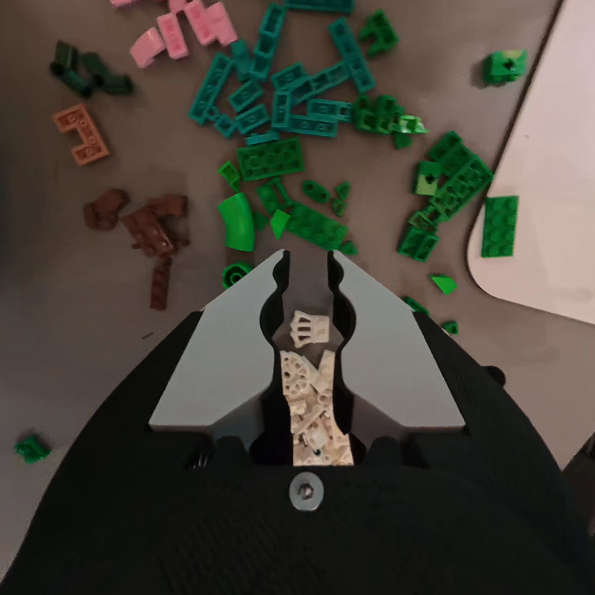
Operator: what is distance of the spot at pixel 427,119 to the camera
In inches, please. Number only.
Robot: 5.8
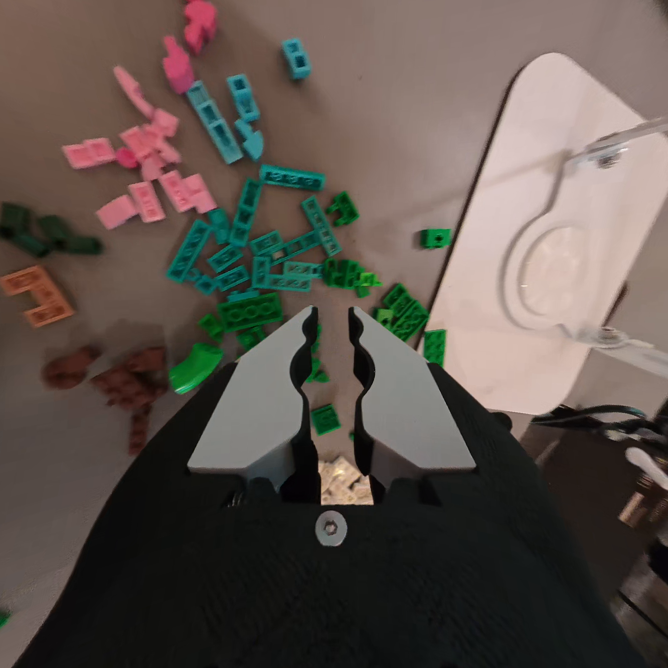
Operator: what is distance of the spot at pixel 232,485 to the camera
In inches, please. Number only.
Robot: 2.4
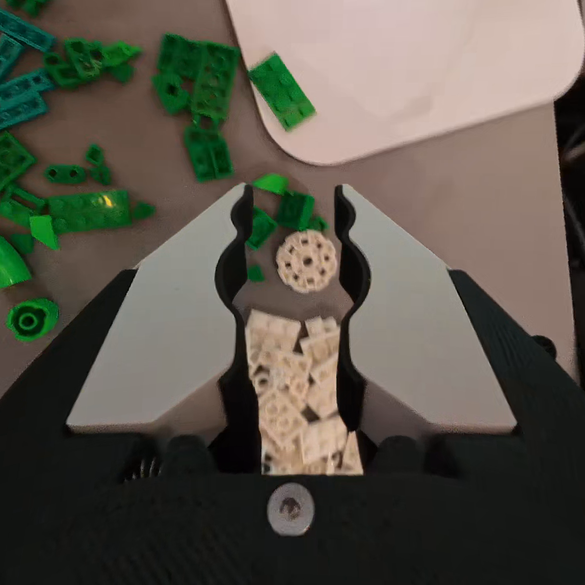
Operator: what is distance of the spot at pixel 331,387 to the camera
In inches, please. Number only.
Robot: 7.9
